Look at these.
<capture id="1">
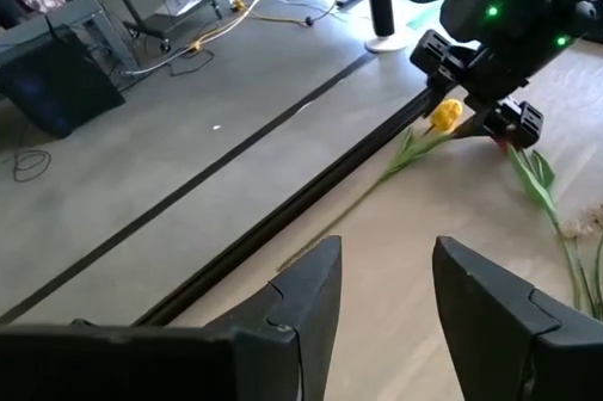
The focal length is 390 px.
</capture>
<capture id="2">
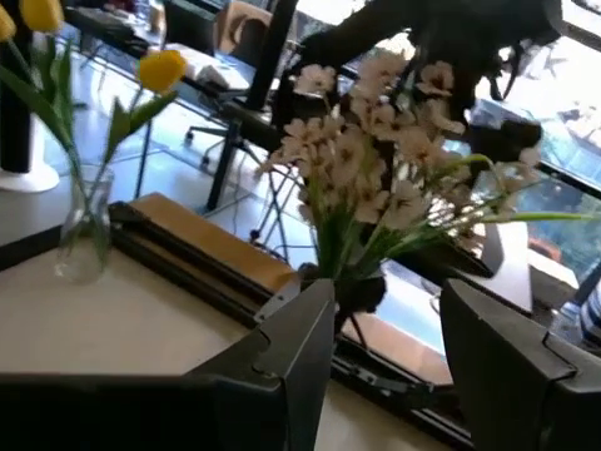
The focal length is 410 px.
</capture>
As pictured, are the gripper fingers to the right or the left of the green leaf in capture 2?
right
